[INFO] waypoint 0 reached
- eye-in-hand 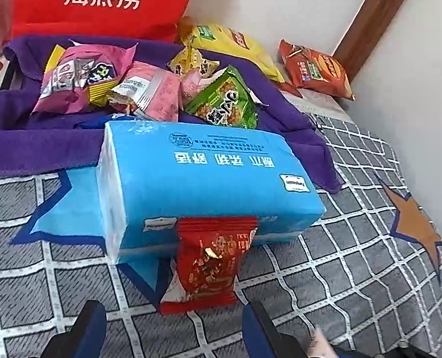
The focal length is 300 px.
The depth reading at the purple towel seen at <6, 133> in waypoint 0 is 6.9 inches.
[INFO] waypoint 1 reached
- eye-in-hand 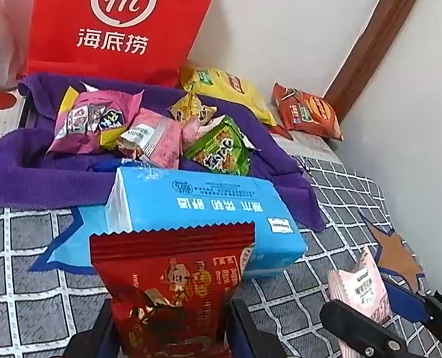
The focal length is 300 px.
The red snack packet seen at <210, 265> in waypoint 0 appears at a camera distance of 6.7 inches.
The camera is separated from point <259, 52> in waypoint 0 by 19.8 inches.
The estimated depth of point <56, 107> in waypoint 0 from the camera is 9.4 inches.
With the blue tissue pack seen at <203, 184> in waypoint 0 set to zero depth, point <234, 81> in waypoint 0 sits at 4.5 inches.
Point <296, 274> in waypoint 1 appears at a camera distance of 12.0 inches.
